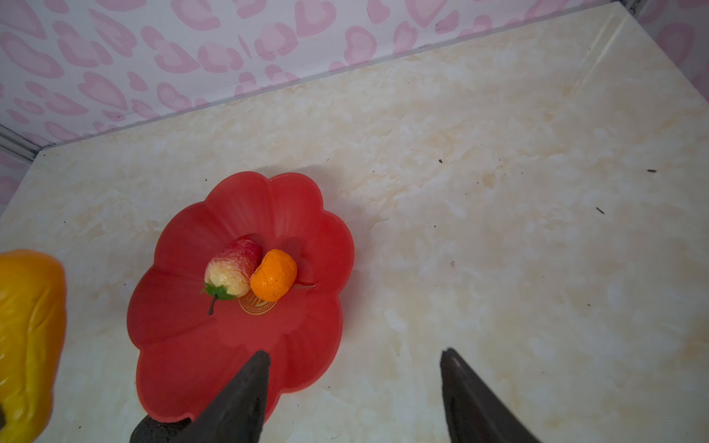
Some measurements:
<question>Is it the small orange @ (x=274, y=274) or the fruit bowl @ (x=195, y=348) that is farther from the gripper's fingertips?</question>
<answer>The fruit bowl.</answer>
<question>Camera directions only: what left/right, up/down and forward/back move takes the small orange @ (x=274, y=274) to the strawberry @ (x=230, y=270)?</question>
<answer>Left 5.0 cm, then up 0.3 cm, then forward 1.0 cm.</answer>
